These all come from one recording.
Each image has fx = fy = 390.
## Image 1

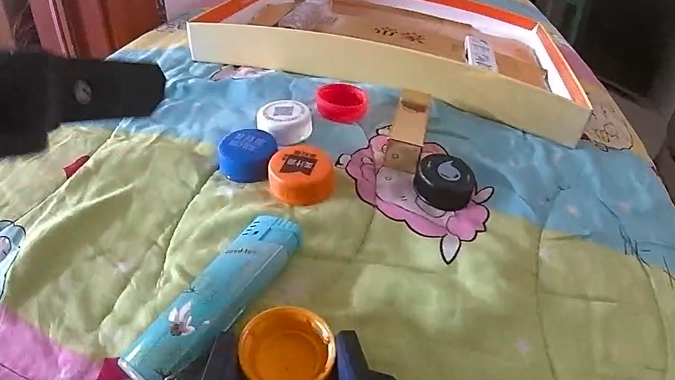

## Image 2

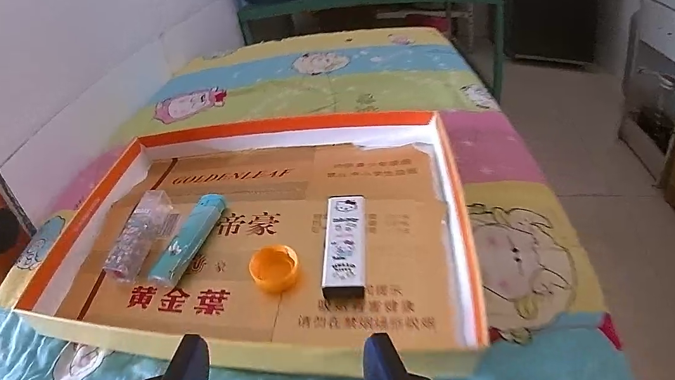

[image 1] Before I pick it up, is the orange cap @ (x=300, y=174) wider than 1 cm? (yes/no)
yes
